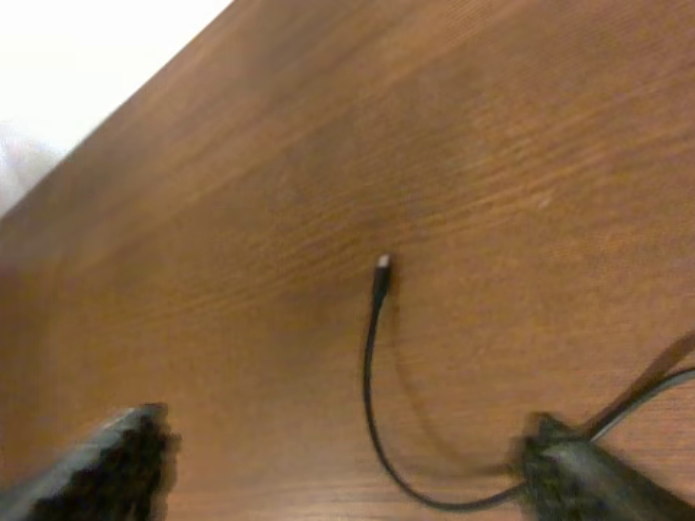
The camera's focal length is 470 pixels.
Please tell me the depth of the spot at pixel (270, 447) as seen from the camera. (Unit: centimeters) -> ~34.9 centimeters
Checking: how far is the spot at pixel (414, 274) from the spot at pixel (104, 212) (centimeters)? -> ~40.2 centimeters
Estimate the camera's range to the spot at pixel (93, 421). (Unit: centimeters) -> ~51.5 centimeters
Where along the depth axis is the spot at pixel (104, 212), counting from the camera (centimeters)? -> ~52.7 centimeters
